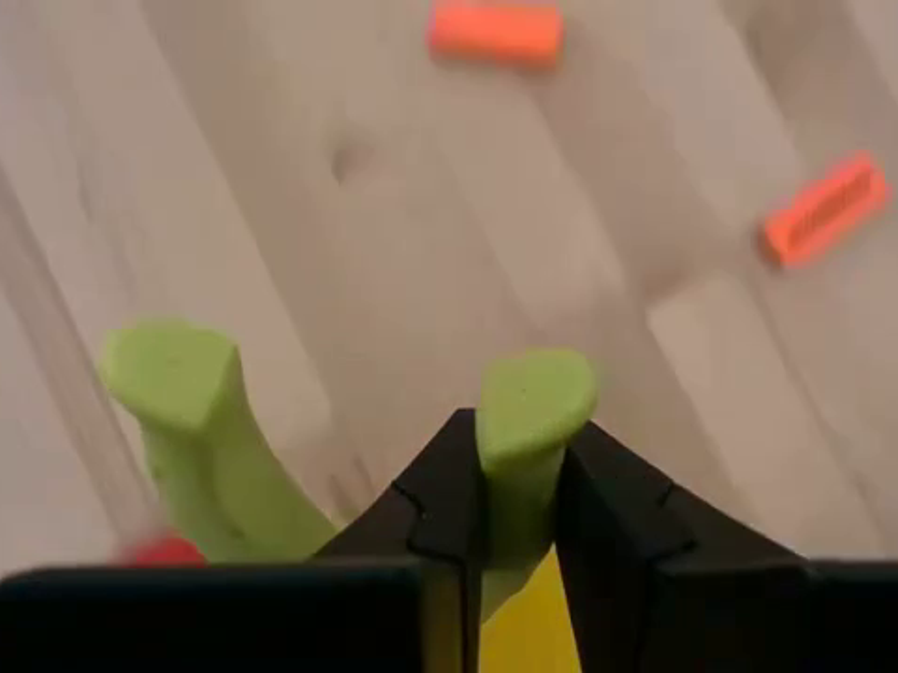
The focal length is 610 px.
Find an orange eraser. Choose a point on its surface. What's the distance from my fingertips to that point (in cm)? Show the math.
Where the fingertips would meet: at (521, 435), depth ≈ 10.9 cm
Orange eraser: at (833, 204), depth ≈ 25.3 cm
Forward = object depth - fingertip depth = 25.3 - 10.9 = 14.4 cm
Right of the fingertips ≈ 14.5 cm
Down from the fingertips ≈ -7.2 cm
Straight-line distance = √(forward² + right² + down²) = √(14.4² + 14.5² + (-7.2)²) = 21.7 cm
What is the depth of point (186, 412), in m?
0.08
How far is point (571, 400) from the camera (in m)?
0.09
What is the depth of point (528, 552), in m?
0.10
